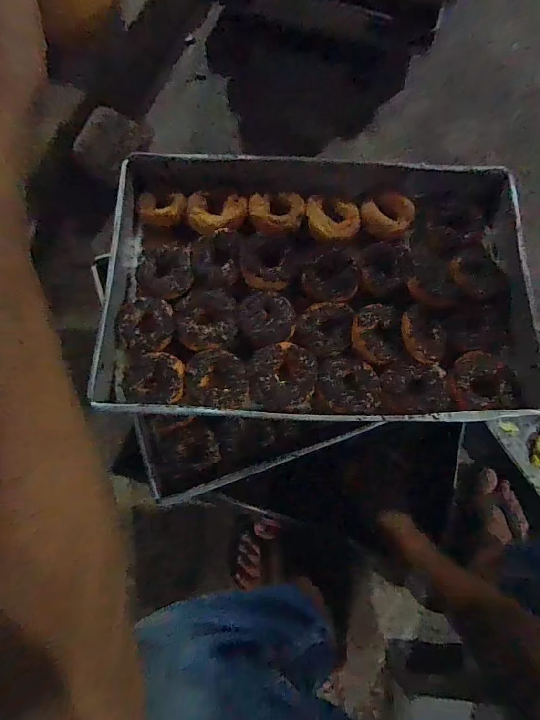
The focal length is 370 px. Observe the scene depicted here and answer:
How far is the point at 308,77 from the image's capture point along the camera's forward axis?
0.92m

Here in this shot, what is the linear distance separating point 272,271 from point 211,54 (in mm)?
791

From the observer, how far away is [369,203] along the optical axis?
1.983 feet

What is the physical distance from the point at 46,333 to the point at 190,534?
1.846ft

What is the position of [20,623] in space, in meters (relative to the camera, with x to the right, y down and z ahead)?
(-0.108, 0.115, 0.167)

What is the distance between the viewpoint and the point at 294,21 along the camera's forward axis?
92.4 cm

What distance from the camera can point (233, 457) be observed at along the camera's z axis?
565 mm

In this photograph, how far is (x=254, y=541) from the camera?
62.0 centimetres

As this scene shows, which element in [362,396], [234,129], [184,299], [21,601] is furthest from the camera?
[234,129]

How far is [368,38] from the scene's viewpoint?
865 mm

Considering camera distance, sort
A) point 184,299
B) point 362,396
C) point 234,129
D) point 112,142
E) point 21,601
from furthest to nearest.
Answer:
1. point 234,129
2. point 112,142
3. point 184,299
4. point 362,396
5. point 21,601

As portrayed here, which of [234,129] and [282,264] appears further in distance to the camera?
[234,129]

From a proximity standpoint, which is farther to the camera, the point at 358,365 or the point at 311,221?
the point at 311,221

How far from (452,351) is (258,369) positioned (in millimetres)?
286

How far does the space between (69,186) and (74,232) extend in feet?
0.29

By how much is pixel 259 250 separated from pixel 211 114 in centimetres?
61.2

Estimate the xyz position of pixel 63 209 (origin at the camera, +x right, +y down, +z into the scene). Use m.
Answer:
(-0.419, -0.308, 0.792)

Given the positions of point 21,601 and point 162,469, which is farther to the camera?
point 162,469

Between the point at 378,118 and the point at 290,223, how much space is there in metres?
0.56

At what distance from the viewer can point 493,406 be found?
1.647ft

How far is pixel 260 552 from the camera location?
2.014ft

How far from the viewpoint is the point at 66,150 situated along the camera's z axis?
0.78 metres

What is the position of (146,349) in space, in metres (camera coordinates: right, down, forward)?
(-0.173, -0.015, 0.539)
